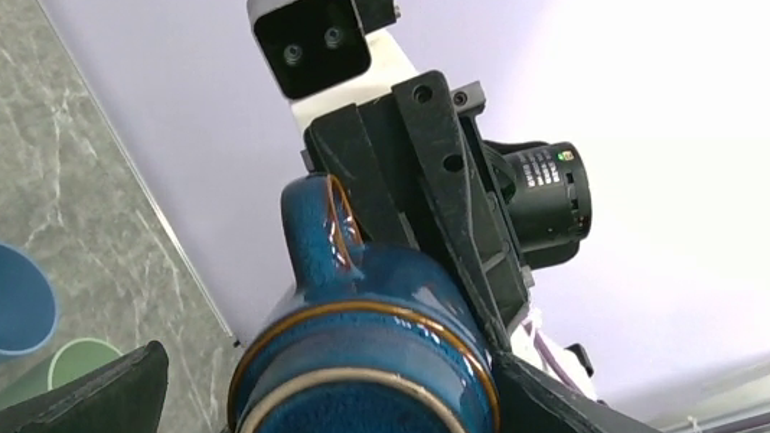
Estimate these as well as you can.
Measured at the fingertips, my distance to the dark-blue cup at (x=365, y=412) is 4.5 centimeters.
